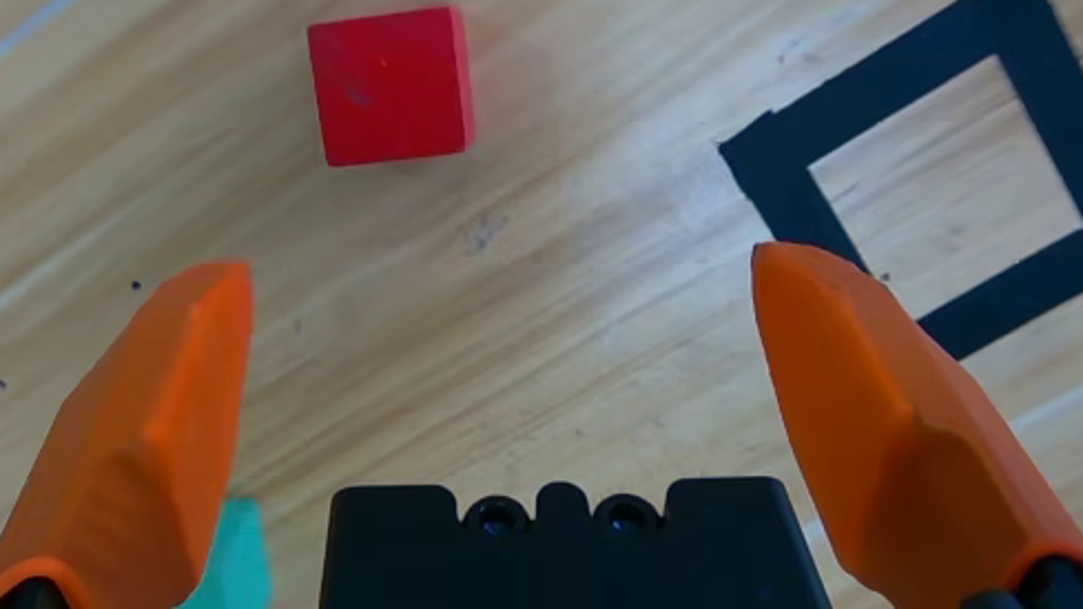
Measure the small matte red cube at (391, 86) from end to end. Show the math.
True size ≈ 4.1 cm
Endpoints: (318, 96), (467, 77)
Size in pixels = √((467 − 318)² + (96 − 77)²) = 150 px
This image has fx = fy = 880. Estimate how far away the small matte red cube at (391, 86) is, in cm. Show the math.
Distance from the camera = focal length × true size ÷ size in pixels = 880 × 4.1 ÷ 150 = 24.1 cm
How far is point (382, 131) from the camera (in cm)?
24.0
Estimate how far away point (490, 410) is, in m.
0.300
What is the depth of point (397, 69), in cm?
23.6
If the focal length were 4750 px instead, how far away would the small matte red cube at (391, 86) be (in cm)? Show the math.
Distance from the camera = focal length × true size ÷ size in pixels = 4750 × 4.1 ÷ 150 = 129.8 cm
